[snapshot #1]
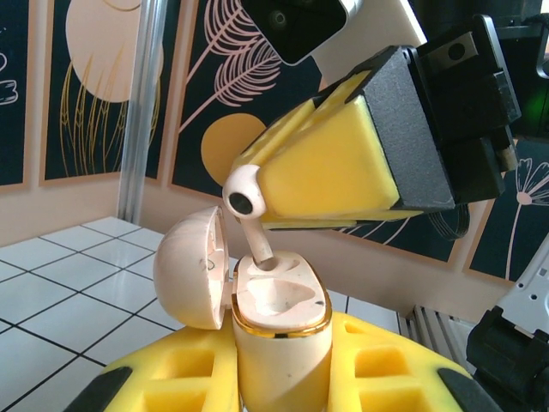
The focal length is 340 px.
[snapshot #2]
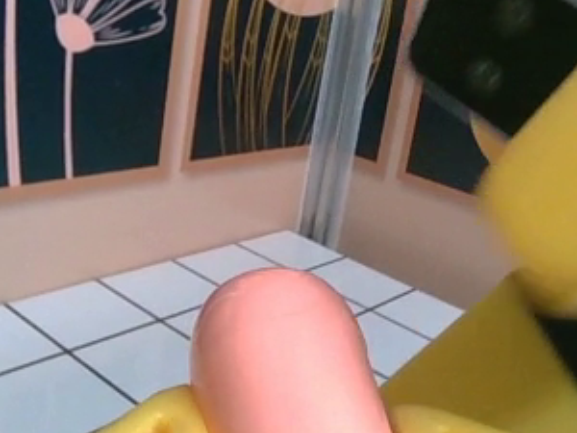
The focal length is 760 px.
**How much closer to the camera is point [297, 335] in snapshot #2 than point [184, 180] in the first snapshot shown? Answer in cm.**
75 cm

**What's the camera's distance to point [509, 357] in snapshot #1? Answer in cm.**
37 cm

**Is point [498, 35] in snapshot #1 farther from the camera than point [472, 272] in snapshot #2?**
no

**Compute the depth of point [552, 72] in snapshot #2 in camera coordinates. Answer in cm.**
16 cm

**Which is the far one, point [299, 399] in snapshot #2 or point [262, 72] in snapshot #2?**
point [262, 72] in snapshot #2

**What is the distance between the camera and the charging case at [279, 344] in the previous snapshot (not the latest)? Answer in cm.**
6 cm

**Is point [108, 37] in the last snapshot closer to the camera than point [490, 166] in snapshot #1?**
no

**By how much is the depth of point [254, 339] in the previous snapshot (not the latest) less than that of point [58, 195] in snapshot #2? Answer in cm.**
64 cm

